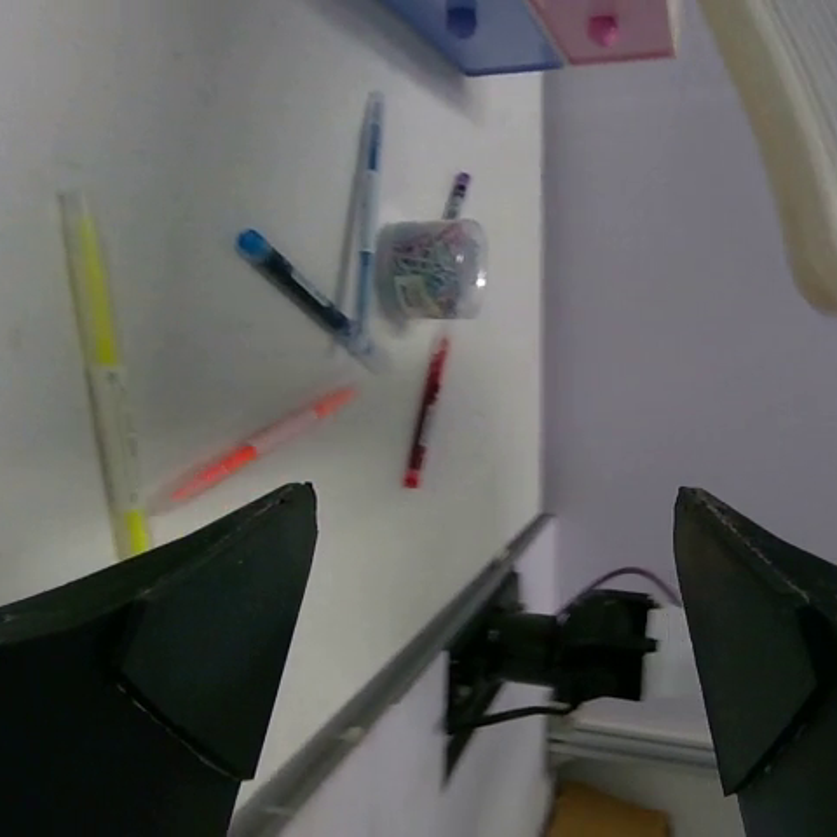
Moving the orange highlighter at (328, 405) over to the yellow highlighter at (93, 300) requires a horizontal shift in the frame to the left.
Horizontal move in the image needed to bring the red pen at (433, 382) to the yellow highlighter at (93, 300): left.
Relative to the red pen at (433, 382), the yellow highlighter at (93, 300) in camera depth is closer.
Against the orange highlighter at (328, 405), in depth from the camera, the yellow highlighter at (93, 300) is closer.
